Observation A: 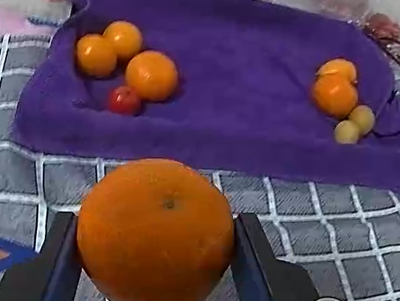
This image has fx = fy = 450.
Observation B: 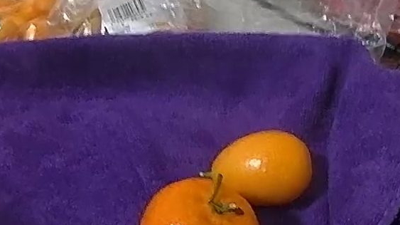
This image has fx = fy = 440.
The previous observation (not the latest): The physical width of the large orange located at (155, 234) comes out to 4.0 centimeters.
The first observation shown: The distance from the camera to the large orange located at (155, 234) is 10.2 centimeters.
